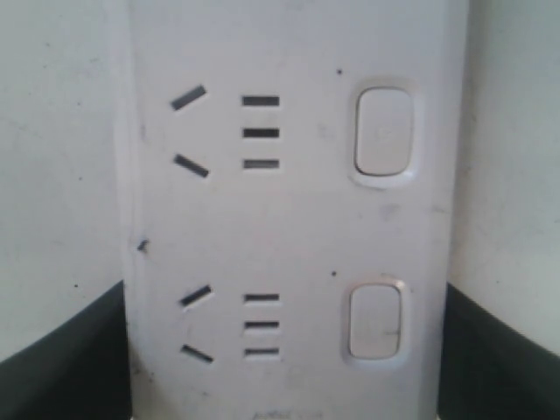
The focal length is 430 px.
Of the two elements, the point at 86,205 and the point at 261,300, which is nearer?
the point at 261,300

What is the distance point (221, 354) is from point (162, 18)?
0.191 ft

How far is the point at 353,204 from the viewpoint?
73 mm

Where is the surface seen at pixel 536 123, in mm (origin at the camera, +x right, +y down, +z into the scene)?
(61, -16, 103)

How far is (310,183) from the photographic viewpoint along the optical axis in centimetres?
7.2

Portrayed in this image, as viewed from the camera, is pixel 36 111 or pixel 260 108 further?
pixel 36 111

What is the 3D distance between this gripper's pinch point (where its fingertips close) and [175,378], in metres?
0.045

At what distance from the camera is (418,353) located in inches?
3.18

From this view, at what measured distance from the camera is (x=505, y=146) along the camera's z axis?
104 mm

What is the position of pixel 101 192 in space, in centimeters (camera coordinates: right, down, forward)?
(-4.3, 0.0, 10.5)

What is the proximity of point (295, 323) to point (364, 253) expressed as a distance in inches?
0.70

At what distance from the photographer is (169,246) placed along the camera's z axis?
7.4 cm

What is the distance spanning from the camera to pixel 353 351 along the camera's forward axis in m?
0.079

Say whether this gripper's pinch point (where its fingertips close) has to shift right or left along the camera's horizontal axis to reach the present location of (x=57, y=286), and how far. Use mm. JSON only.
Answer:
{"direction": "left", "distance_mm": 58}

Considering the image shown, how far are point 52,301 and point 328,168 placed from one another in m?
0.083

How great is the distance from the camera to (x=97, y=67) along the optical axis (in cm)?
9.9

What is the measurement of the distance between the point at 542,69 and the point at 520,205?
3.2cm

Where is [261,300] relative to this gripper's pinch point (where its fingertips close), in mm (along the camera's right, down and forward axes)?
(-5, -12, -43)

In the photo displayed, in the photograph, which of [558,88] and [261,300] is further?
[558,88]

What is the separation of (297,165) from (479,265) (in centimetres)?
6.5

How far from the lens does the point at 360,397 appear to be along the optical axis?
0.212 ft

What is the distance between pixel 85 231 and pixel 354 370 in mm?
72

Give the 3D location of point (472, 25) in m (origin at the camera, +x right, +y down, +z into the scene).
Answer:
(0.044, -0.037, 0.099)

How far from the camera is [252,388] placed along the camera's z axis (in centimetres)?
6.7
